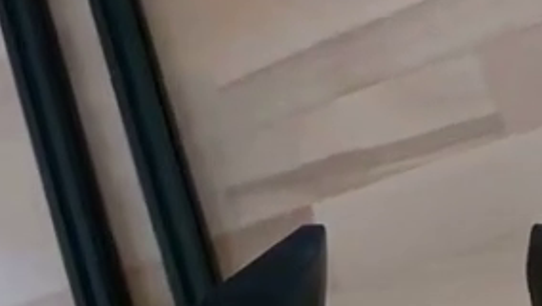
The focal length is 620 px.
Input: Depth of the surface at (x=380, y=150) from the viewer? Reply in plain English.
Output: The surface at (x=380, y=150) appears at a camera distance of 0.317 meters.
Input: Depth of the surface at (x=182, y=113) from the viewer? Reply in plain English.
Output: The surface at (x=182, y=113) appears at a camera distance of 0.357 meters.
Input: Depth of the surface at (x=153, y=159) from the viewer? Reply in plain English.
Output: The surface at (x=153, y=159) appears at a camera distance of 0.343 meters.
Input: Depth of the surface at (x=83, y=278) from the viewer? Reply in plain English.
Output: The surface at (x=83, y=278) appears at a camera distance of 0.350 meters.
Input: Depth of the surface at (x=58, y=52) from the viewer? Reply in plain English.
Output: The surface at (x=58, y=52) appears at a camera distance of 0.379 meters.
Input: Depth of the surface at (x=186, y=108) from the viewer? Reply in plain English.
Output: The surface at (x=186, y=108) appears at a camera distance of 0.356 meters.
